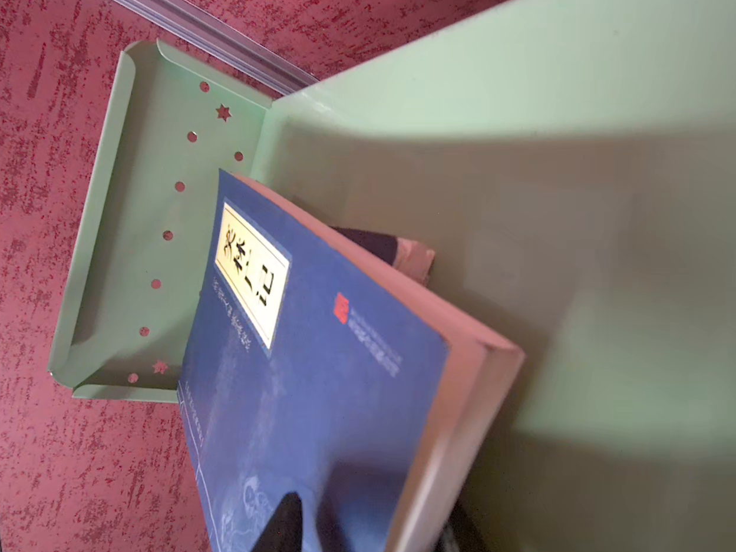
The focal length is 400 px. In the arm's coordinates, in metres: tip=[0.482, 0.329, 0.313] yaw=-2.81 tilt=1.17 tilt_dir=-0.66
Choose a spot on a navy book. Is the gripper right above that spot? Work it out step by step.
Navy book: pixel (346, 383)
Spot straight below the gripper: (356, 518)
Gap right in the picture ~ 0.008 m (measured in the arm's xy plane; from this camera angle, the point appears left of the landing spot)
Gap up in the picture ~ 0.028 m
Picture right, in the arm's axes = (cos(yaw), sin(yaw)) = (cos(-2.81), sin(-2.81)) = (-0.946, -0.326)
Picture up, in the arm's axes = (-sin(yaw), cos(yaw)) = (0.326, -0.946)
Move = gap right * picture right + gap up * picture up = 0.008 * (-0.946, -0.326) + 0.028 * (0.326, -0.946) = (0.002, -0.029) m
Goal = tip + move = (0.482, 0.329) + (0.002, -0.029) = (0.484, 0.300) m
Distance to move = sqrt(0.002**2 + (-0.029)**2) = 0.029 m
Lined up (within 0.02 m)? 0.029 >= 0.02, so no
